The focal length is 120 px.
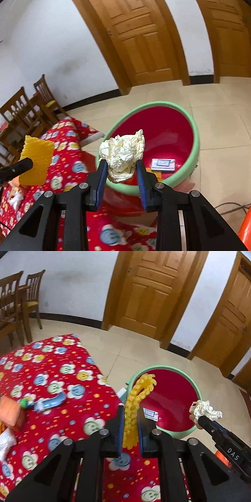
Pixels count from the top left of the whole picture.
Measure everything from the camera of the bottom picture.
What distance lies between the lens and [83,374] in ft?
0.862

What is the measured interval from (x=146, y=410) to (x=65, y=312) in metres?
1.840

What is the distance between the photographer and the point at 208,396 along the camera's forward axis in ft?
3.748

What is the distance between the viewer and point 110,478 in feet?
0.436

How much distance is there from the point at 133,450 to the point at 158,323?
171.9 cm

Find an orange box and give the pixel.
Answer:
(8, 413)

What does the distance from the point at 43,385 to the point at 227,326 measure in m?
2.144

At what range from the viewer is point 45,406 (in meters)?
0.180

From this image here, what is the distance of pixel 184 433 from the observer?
0.237 m

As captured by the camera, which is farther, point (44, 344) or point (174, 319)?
point (174, 319)

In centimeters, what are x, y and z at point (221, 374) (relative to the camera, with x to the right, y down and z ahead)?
(170.5, -5.2, 161.1)

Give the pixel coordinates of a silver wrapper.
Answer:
(3, 444)

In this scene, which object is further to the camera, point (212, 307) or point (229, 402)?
point (229, 402)

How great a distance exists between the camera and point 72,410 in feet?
0.655

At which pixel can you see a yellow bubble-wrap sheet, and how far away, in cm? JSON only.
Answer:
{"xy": [136, 402], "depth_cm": 11.4}

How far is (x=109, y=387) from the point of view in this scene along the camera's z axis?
261mm

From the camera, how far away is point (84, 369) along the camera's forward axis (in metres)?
0.274

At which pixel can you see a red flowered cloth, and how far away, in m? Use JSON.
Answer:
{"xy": [42, 371], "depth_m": 0.244}

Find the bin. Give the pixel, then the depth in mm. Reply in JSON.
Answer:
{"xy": [172, 374], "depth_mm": 397}

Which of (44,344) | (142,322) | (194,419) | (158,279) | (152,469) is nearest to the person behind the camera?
(152,469)

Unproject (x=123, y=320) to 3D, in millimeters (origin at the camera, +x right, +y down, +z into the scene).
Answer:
(-30, -841, 1654)

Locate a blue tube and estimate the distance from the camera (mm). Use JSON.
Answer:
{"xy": [50, 402], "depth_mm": 190}

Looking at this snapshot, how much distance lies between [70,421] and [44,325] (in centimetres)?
197.4
